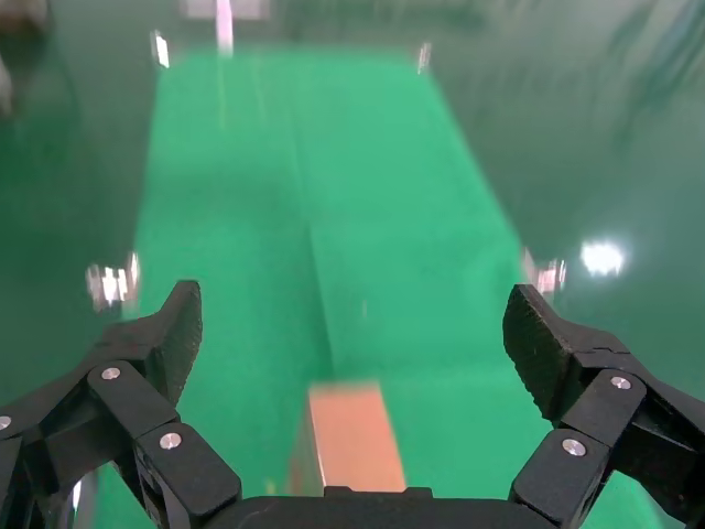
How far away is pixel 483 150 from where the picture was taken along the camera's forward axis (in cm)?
85.1

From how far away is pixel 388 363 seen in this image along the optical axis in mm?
578

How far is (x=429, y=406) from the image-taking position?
0.551m

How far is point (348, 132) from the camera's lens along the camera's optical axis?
81.1 centimetres

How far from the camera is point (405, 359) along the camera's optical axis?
0.584 metres

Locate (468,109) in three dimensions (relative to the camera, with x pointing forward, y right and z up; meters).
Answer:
(0.923, 0.218, 0.292)

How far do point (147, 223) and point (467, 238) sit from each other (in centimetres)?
45.8

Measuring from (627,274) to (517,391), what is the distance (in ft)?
0.906

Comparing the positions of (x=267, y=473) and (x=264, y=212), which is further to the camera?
(x=264, y=212)

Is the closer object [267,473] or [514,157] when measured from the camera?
[267,473]

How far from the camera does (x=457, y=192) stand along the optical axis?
74.6 centimetres

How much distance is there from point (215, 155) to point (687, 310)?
715mm

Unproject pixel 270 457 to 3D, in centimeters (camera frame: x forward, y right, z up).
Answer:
(50.3, -8.8, -20.6)

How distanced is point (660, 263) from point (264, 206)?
576mm

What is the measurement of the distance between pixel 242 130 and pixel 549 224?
1.691 feet

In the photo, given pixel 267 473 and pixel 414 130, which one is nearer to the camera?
pixel 267 473

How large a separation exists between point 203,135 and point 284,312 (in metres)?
0.364

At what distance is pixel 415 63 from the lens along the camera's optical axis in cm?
94.9

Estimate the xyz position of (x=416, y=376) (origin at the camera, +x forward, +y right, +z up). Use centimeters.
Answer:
(57.2, 7.5, -13.2)

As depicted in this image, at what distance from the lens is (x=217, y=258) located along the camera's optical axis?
0.644 m

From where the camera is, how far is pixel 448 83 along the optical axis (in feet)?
3.200
